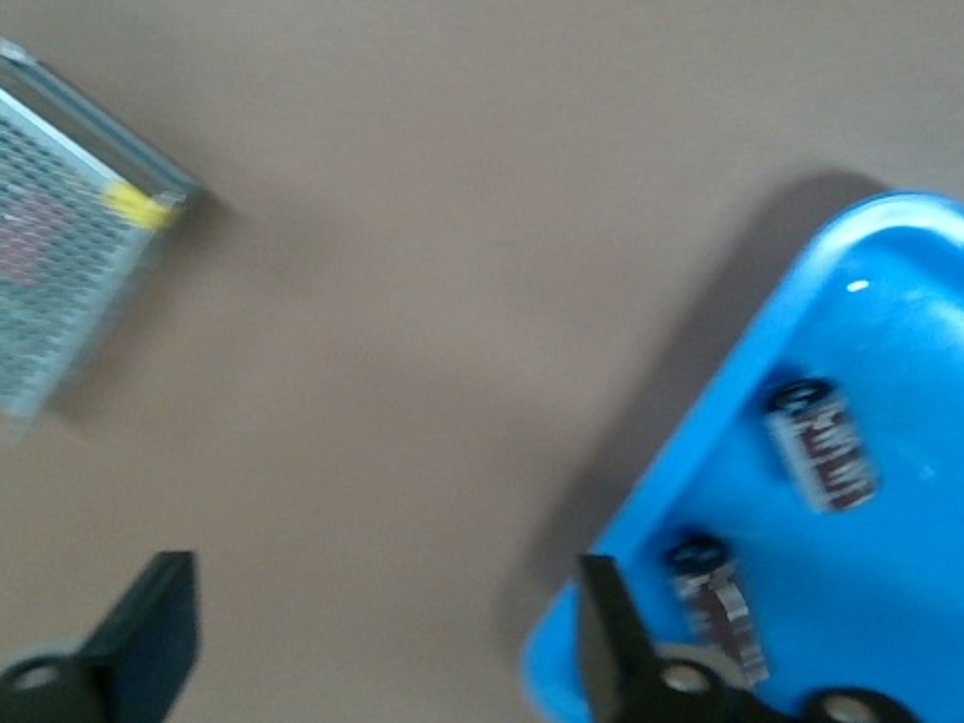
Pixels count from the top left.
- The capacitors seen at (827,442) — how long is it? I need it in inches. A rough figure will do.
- Approx. 2 inches
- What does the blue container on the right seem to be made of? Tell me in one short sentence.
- It seems to be made of smooth, shiny plastic.
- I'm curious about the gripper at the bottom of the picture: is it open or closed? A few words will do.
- It is open.
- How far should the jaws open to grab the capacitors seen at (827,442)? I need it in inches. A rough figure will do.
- Approx. 1 inch
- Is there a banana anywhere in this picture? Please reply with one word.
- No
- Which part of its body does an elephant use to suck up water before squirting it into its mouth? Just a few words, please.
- Its trunk
